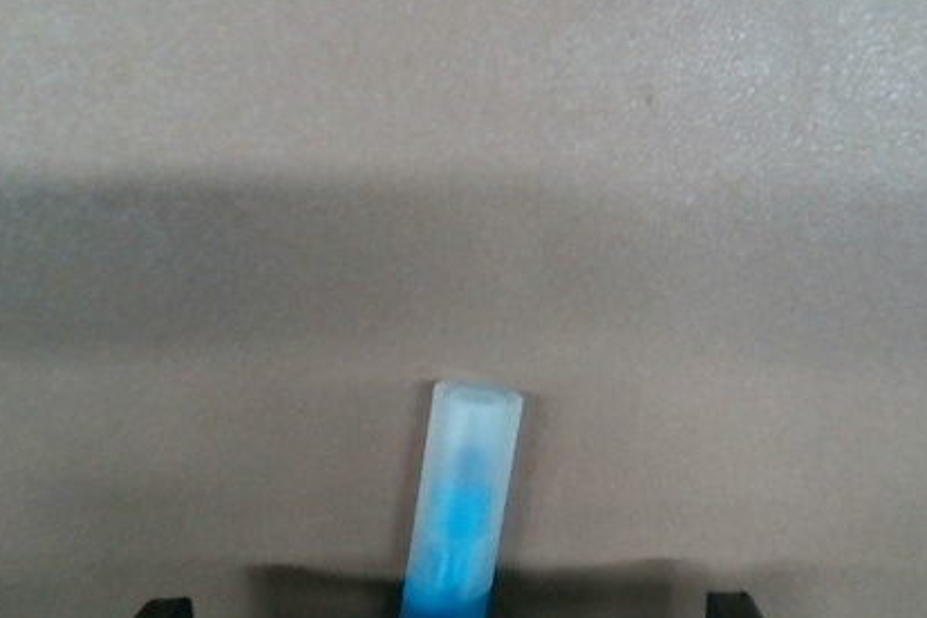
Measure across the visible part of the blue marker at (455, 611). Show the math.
Actual size ≈ 1.5 cm
Opposite edges: (401, 603), (488, 616)
Size in the image = √((488 − 401)² + (616 − 603)²) = 88 px
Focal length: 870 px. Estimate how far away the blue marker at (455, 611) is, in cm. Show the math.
Distance from the camera = focal length × actual size / size in the image = 870 × 1.5 / 88 = 14.8 cm
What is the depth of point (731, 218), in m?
0.148
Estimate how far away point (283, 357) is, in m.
0.153
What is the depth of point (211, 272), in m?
0.151
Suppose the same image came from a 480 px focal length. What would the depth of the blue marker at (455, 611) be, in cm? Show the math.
Distance from the camera = focal length × actual size / size in the image = 480 × 1.5 / 88 = 8.2 cm
